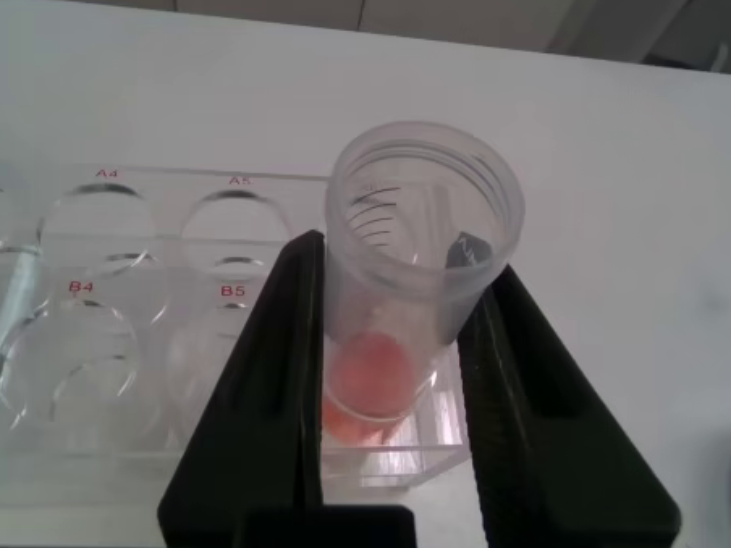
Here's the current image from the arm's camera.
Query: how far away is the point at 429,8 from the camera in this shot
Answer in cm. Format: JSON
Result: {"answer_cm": 100.9}
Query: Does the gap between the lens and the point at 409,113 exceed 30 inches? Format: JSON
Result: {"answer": false}
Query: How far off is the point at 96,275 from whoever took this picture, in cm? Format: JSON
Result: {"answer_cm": 12.6}
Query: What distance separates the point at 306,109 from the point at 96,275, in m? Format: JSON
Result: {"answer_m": 0.161}
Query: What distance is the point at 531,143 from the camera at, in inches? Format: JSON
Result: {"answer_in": 10.9}
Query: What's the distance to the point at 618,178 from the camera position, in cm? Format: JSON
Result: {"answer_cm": 27.7}
